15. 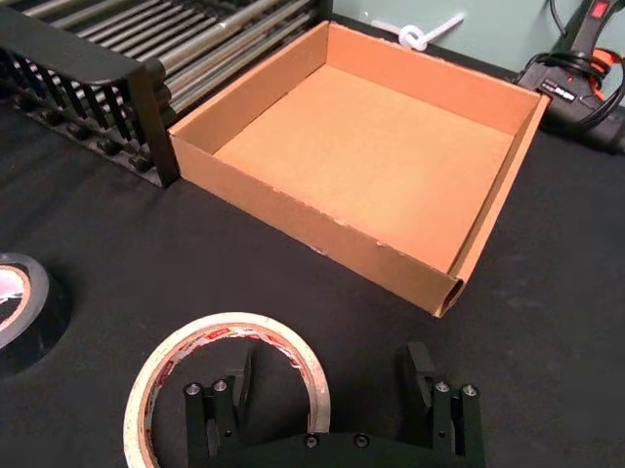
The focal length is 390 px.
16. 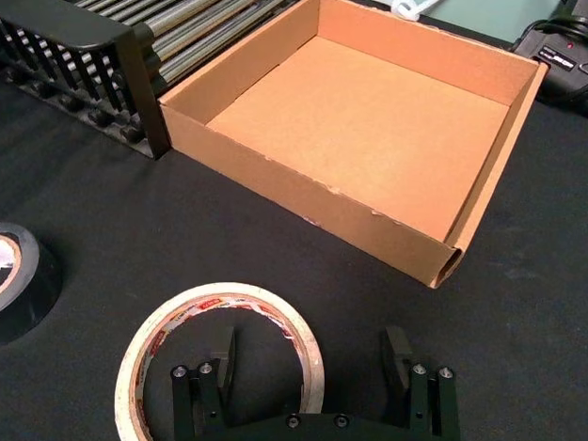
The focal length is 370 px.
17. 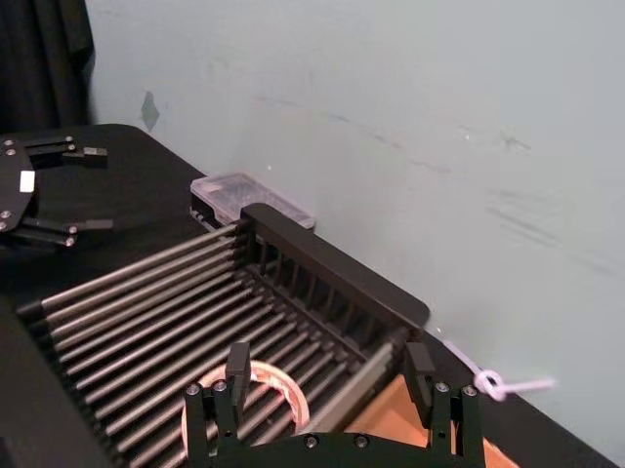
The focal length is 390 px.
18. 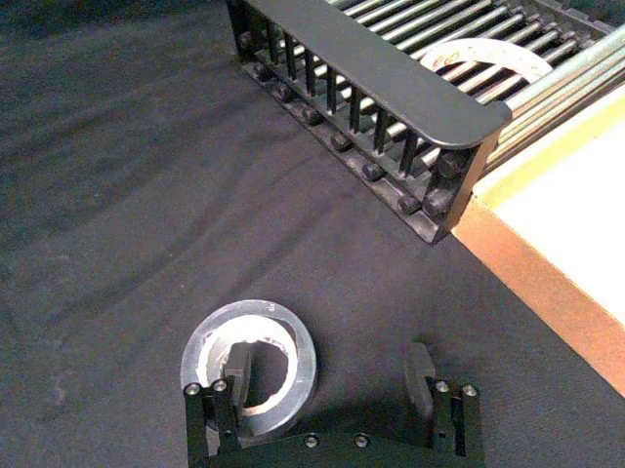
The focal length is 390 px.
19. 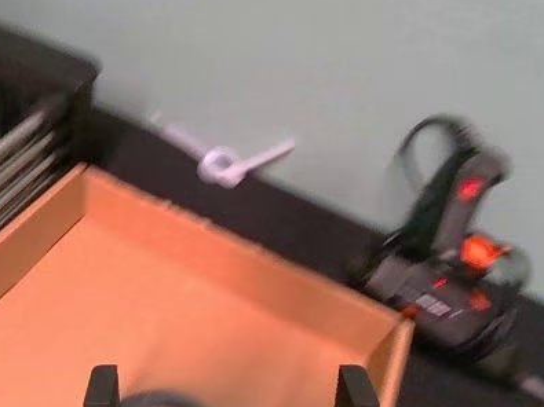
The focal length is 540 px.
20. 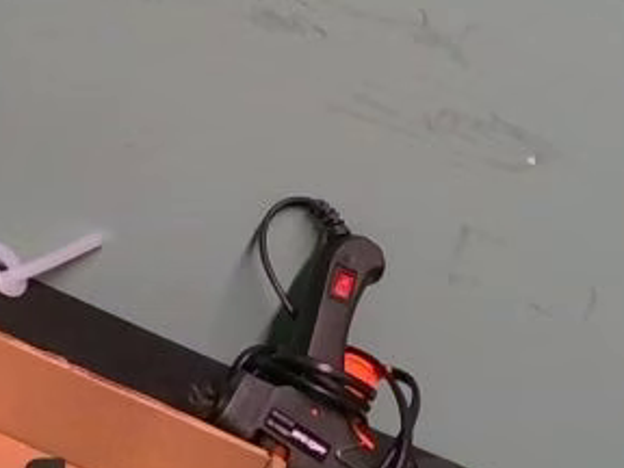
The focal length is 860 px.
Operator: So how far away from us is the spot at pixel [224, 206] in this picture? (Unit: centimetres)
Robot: 38.2
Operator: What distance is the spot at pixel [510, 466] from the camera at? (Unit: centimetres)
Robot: 42.2
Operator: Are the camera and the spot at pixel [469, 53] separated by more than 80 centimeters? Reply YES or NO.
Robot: NO.
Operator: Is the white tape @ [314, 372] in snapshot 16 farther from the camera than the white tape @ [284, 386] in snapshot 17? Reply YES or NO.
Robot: NO.
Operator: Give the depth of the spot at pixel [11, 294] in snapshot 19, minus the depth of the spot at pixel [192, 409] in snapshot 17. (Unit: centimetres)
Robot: 13.1
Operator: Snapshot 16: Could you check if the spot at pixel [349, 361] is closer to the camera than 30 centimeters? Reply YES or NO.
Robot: YES.
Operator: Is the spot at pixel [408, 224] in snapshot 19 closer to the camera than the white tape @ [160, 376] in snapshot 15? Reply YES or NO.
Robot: NO.
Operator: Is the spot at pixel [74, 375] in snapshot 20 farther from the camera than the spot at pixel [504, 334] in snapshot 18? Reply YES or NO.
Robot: YES.
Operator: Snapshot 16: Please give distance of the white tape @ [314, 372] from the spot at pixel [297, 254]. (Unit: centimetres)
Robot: 6.9
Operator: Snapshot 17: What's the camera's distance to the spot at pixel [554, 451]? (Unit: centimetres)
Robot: 32.6
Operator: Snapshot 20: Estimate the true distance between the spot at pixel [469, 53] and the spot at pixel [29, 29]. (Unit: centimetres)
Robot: 18.6
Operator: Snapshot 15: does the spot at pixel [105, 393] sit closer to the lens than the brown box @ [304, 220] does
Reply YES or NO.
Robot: YES.
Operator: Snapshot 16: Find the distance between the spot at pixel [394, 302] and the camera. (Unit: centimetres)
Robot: 19.8
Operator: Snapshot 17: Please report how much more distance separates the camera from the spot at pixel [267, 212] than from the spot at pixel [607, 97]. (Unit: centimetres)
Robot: 15.0
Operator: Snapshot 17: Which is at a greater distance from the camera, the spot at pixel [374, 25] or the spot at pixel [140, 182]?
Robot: spot at pixel [140, 182]
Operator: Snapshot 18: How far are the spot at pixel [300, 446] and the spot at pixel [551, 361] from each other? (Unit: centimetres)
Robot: 13.7
